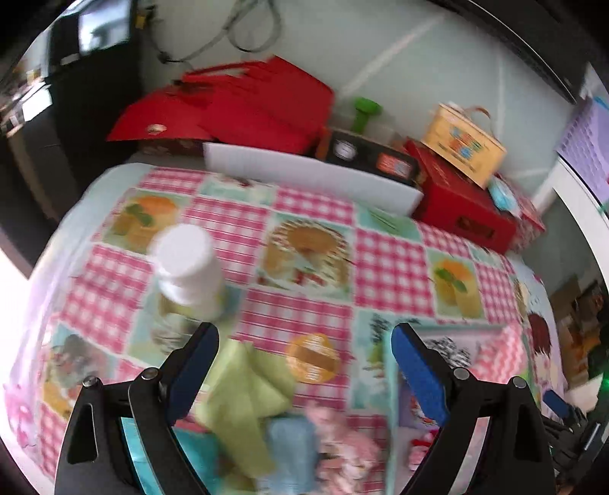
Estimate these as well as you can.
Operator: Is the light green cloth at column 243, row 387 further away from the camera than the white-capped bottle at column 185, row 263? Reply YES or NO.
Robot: YES
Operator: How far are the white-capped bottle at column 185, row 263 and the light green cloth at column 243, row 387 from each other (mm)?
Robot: ~119 mm
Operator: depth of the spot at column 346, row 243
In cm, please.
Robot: ~31.8 cm
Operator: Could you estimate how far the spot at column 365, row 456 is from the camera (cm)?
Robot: ~13.8 cm
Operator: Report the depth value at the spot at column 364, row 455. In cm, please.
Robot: ~13.9 cm
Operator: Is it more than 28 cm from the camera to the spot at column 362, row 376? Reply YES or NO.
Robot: NO
